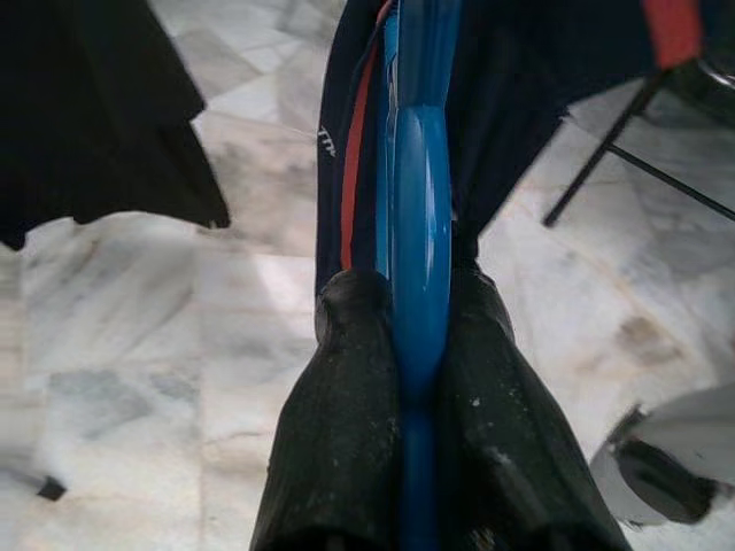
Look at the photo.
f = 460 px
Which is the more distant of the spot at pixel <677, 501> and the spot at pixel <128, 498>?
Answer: the spot at pixel <128, 498>
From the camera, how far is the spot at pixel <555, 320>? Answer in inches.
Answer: 36.3 in
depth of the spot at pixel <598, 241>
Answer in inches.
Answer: 38.3 in
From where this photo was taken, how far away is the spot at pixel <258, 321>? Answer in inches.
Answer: 33.8 in
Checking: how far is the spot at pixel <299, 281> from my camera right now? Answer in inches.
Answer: 34.9 in
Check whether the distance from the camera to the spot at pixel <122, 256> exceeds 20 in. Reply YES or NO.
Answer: YES
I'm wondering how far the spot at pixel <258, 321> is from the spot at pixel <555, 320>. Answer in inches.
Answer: 22.9 in
